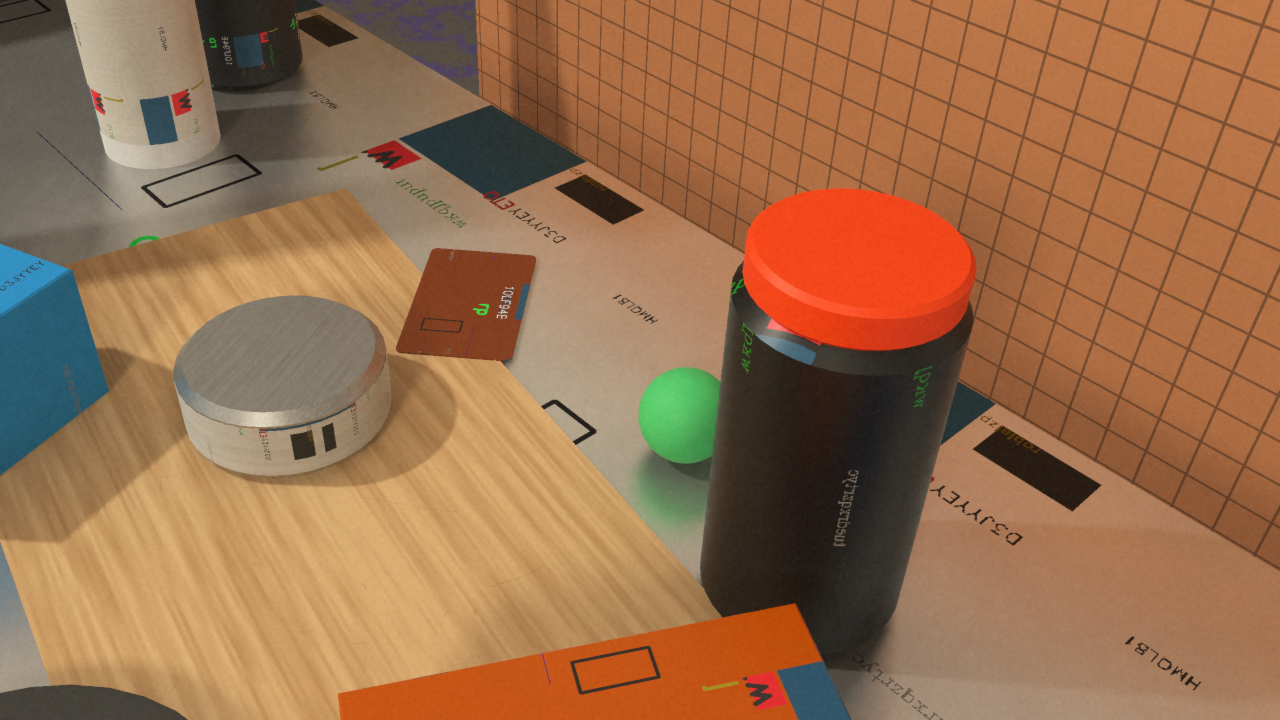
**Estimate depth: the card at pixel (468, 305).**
587mm

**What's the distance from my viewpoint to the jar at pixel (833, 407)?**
357mm

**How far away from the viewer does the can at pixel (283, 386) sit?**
482mm

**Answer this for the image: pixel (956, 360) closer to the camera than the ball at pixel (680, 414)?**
yes

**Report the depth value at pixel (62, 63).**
770mm

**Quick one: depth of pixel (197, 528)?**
469mm

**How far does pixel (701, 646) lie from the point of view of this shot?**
350mm

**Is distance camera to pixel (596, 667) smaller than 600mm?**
yes

